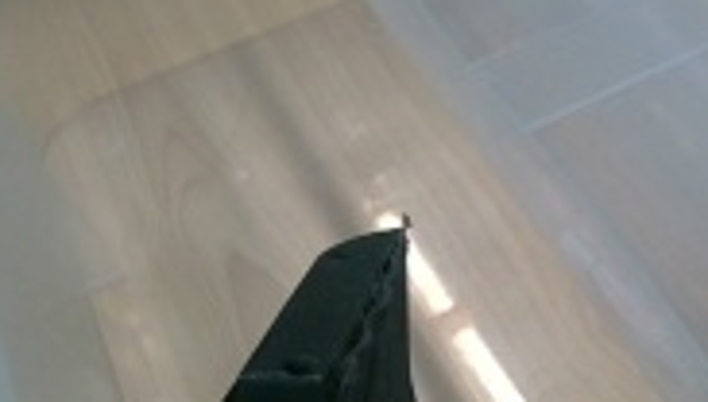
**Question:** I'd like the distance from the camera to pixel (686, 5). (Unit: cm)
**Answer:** 36

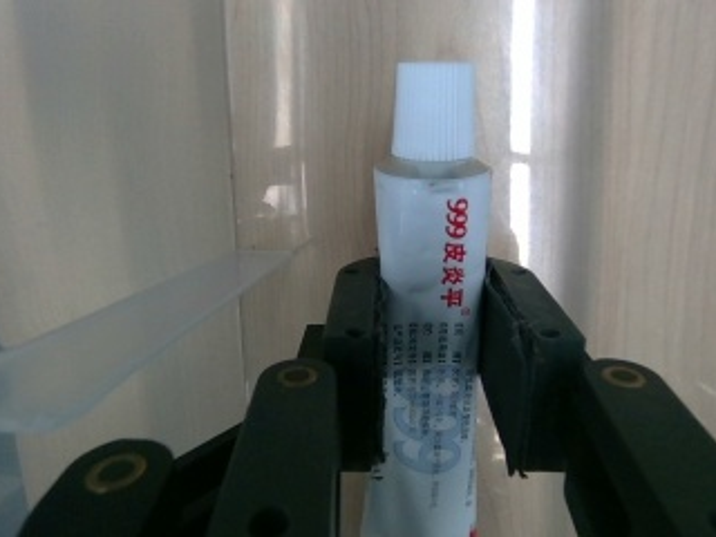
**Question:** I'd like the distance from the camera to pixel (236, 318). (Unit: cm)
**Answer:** 14

